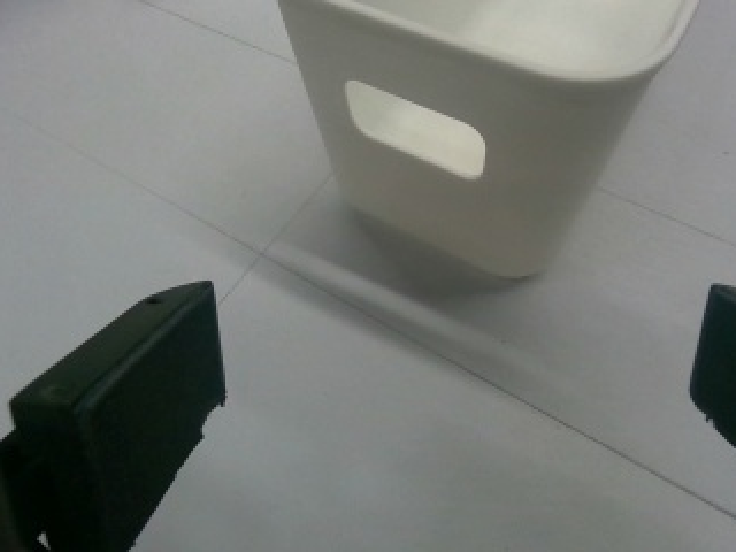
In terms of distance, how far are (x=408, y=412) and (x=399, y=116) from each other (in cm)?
12.3

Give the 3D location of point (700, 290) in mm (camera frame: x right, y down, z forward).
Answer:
(118, 5, 168)

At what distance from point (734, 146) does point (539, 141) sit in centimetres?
14.9

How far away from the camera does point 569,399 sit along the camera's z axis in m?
0.156

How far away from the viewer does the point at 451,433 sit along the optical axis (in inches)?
6.11

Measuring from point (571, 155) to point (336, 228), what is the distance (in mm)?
105

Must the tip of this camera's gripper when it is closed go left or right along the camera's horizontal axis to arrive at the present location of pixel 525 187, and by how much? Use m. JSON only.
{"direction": "right", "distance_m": 0.022}

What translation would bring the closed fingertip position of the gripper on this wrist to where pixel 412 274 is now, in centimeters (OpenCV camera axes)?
(-0.1, -0.7, 7.2)

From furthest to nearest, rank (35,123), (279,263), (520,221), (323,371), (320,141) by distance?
(35,123) → (320,141) → (279,263) → (323,371) → (520,221)

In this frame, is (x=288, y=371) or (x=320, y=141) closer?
(x=288, y=371)

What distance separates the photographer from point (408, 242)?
0.623ft

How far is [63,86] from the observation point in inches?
9.92

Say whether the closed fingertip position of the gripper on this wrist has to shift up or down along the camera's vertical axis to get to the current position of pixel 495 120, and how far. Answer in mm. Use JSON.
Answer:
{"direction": "up", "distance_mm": 41}

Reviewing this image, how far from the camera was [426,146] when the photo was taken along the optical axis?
0.680 ft

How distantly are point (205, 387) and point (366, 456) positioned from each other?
8.3 cm

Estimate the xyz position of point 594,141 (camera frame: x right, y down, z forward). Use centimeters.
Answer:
(4.9, -2.9, 10.5)

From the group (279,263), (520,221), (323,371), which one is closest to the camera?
(520,221)

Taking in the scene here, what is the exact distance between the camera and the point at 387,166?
0.496 feet

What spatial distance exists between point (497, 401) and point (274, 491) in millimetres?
74

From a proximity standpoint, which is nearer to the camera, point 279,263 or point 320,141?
point 279,263

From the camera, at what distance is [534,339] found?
6.55 inches

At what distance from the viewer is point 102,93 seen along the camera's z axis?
247 millimetres

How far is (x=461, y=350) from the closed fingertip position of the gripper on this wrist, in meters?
0.061

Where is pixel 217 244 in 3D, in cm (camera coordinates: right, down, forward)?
(-5.8, -1.2, 19.9)

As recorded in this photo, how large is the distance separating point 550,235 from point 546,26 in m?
0.147

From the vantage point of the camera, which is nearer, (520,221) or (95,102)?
(520,221)

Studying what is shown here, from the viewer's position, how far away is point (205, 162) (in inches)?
8.66
